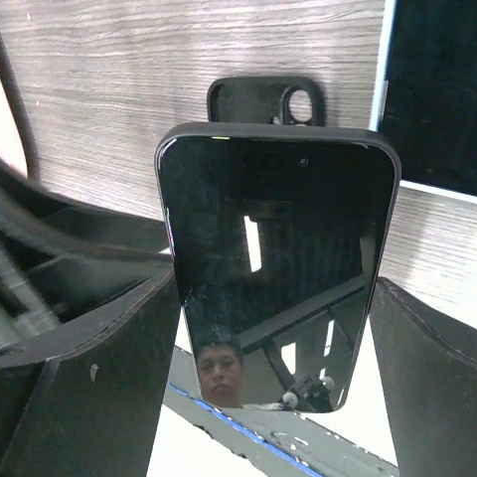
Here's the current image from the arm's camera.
Operator: What's the phone at (276, 211)'s width? (Unit: millimetres) No need to be exact. Answer in JSON.
Robot: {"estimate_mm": 72}
Operator: What's the camera depth reading for the phone at (276, 211)? (Unit: millimetres) No need to be exact. Answer in JSON.
Robot: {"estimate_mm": 124}
